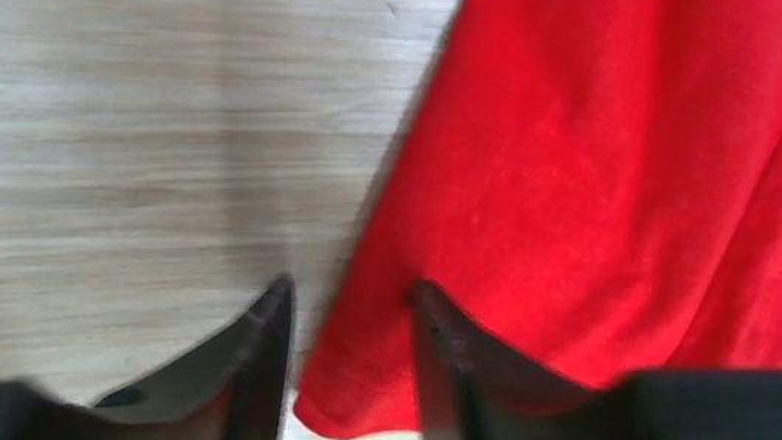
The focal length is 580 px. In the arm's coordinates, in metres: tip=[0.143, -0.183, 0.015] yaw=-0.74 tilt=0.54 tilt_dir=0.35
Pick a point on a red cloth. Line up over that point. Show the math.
Red cloth: at (613, 180)
Spot straight below the gripper: (352, 287)
Error right in the image ~ 0.073 m
Error up in the image ~ 0.024 m
Image right, in the arm's axes = (cos(yaw), sin(yaw)) = (cos(-0.74), sin(-0.74)) = (0.738, -0.674)
Image up, in the arm's axes = (-sin(yaw), cos(yaw)) = (0.674, 0.738)
Move = error right * image right + error up * image up = 0.073 * (0.738, -0.674) + 0.024 * (0.674, 0.738) = (0.070, -0.031) m
New position = tip + move = (0.143, -0.183) + (0.070, -0.031) = (0.213, -0.214) m
Length of the move = sqrt(0.070**2 + (-0.031)**2) = 0.077 m
Lined up before the move (within 0.02 m)? 0.077 >= 0.02, so no
